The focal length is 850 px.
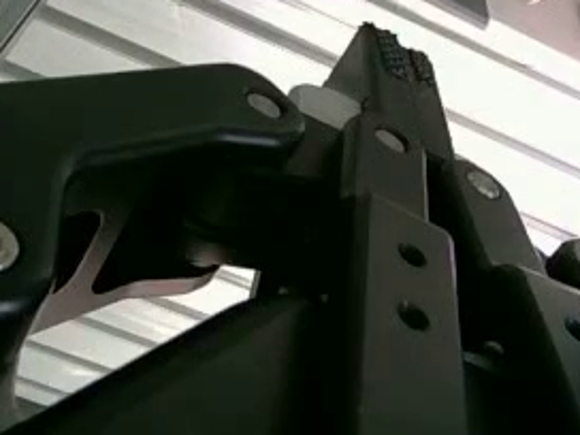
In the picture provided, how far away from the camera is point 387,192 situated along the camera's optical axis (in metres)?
0.106

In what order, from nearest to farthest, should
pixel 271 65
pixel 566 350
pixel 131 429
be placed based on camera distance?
pixel 131 429, pixel 566 350, pixel 271 65

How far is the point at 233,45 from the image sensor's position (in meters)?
0.404

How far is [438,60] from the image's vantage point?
1.309ft

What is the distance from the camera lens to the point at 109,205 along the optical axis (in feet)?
0.324

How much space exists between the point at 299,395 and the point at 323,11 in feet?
1.078

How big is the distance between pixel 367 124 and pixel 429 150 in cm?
1.3

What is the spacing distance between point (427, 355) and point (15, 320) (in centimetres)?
3.7

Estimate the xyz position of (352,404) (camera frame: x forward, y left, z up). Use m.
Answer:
(0.072, -0.005, -0.015)

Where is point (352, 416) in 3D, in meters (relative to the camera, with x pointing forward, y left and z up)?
(0.071, -0.005, -0.016)

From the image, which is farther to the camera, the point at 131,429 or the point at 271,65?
the point at 271,65

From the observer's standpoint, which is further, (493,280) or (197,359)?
(493,280)

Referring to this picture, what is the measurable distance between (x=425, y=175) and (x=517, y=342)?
0.030 m

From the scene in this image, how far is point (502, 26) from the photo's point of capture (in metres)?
0.384

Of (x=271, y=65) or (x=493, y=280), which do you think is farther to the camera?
(x=271, y=65)

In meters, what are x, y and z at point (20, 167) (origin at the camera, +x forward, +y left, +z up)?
(0.085, 0.027, 0.005)

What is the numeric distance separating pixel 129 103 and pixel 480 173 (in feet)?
0.187

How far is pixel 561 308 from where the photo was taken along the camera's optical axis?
0.097 metres

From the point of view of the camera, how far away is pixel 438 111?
0.474 ft

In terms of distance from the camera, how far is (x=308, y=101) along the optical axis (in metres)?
0.135

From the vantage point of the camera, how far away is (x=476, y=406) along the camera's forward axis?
0.089m

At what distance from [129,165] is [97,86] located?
0.53 inches

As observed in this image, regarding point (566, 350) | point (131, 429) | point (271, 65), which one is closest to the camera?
point (131, 429)
